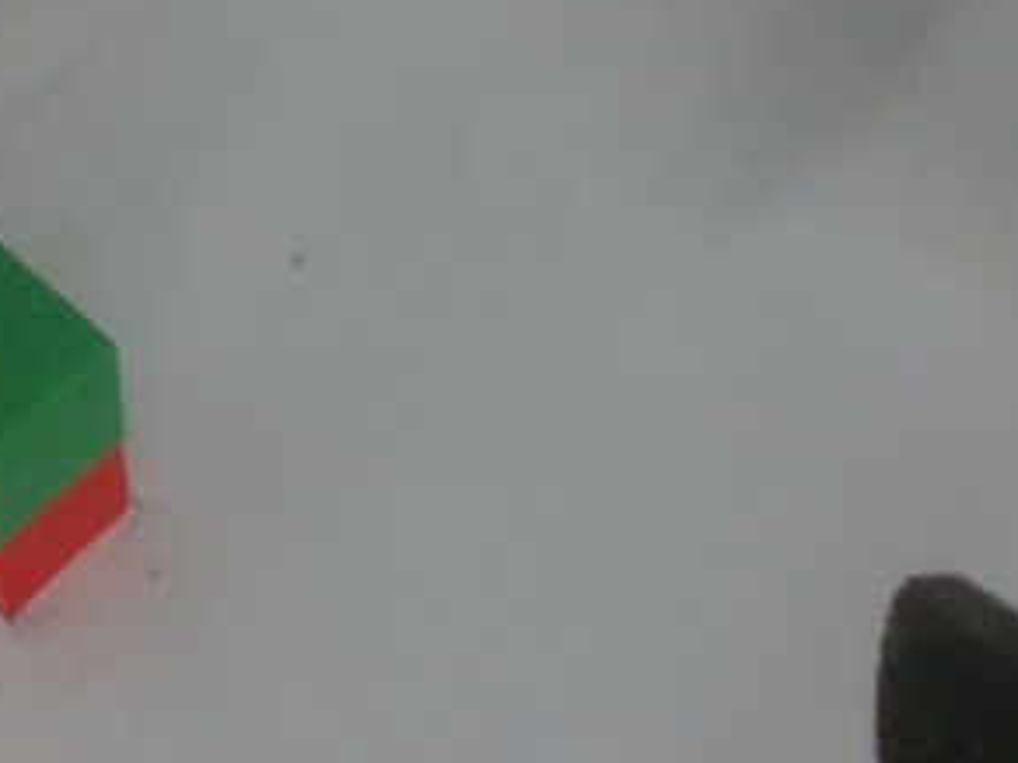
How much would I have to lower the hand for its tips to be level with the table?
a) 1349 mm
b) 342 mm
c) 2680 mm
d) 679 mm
b) 342 mm
